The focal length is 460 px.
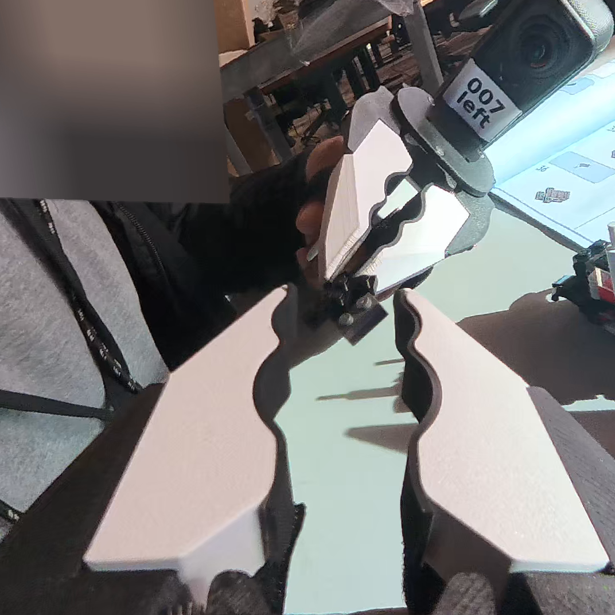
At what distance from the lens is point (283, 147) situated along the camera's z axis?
2577 millimetres

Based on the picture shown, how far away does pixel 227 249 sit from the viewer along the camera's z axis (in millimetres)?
389

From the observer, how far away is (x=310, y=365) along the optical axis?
0.299m

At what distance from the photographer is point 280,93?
9.013ft

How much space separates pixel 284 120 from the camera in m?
2.956

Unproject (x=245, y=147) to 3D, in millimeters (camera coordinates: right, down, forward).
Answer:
(-332, -911, 2782)

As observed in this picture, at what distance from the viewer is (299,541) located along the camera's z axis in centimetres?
19.9

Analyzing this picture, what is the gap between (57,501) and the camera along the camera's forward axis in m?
0.073

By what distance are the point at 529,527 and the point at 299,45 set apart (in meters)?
1.861

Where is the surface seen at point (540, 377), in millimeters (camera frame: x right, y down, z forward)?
(108, 32, 201)

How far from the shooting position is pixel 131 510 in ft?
0.230

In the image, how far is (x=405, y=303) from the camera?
4.86 inches

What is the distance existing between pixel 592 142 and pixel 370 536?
32.2 centimetres

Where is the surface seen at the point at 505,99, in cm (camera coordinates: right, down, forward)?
(10.6, -10.9, 24.2)
